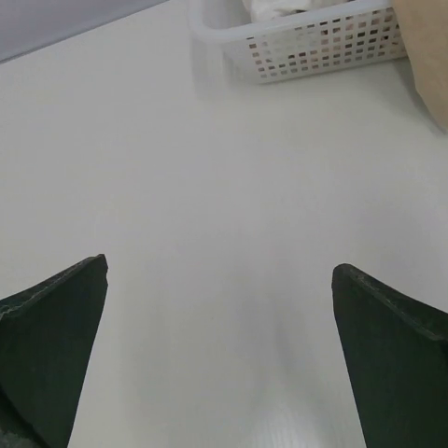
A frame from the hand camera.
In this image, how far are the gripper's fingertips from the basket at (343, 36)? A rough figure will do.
30 centimetres
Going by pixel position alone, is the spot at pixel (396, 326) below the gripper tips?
yes
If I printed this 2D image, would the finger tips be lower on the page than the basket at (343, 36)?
yes
